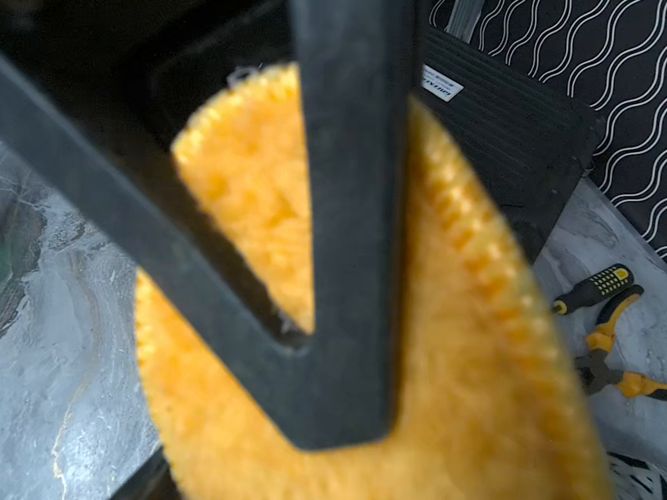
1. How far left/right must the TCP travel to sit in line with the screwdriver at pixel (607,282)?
11.0 inches to the right.
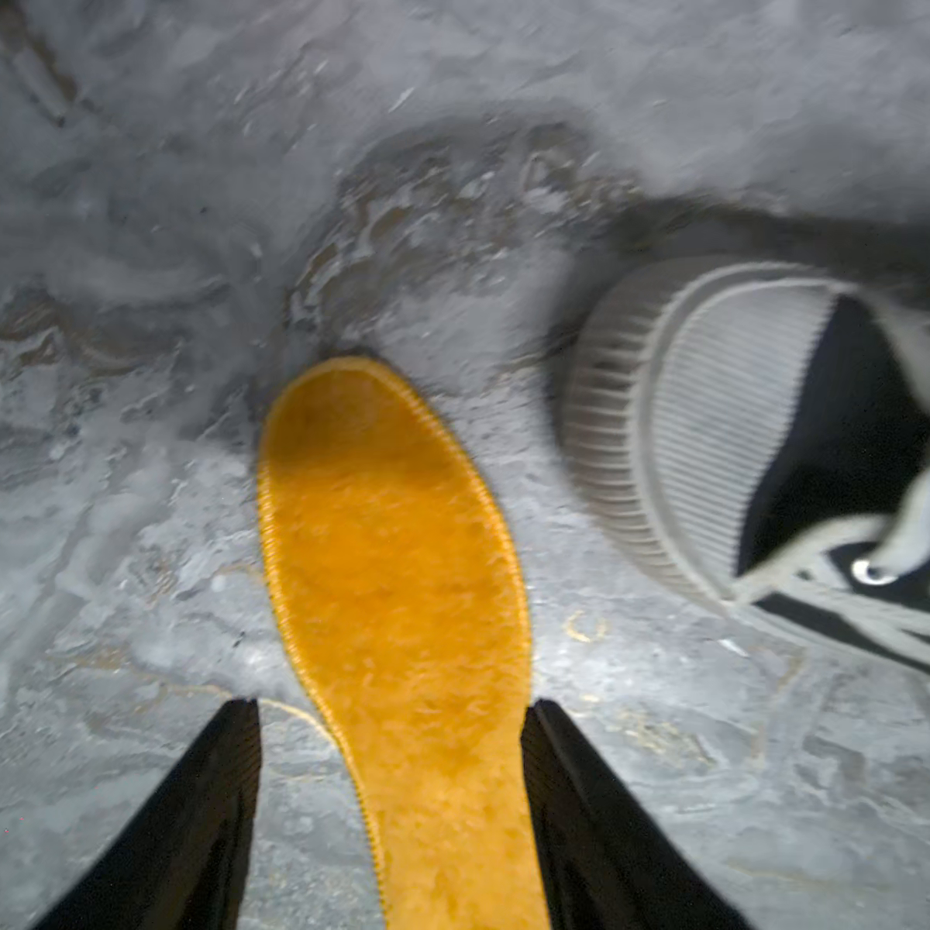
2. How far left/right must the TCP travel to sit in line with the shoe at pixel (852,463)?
4.4 inches to the right.
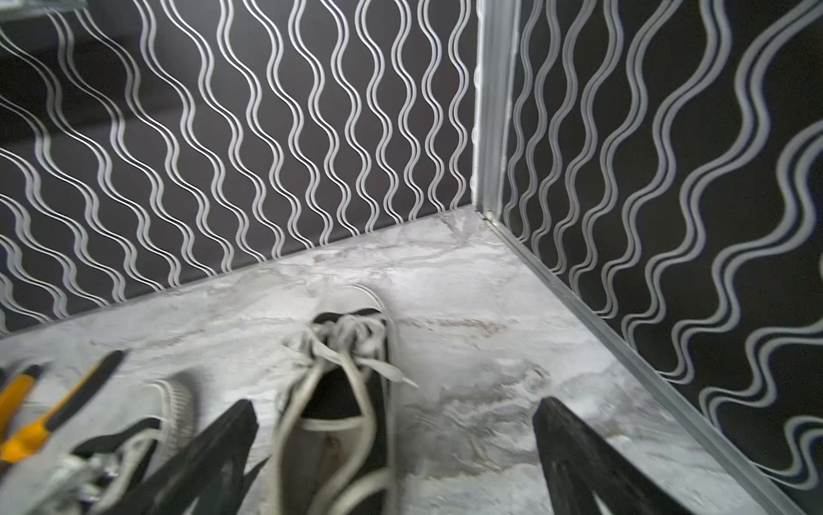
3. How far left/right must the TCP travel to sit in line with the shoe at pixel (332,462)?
1.7 inches to the left.
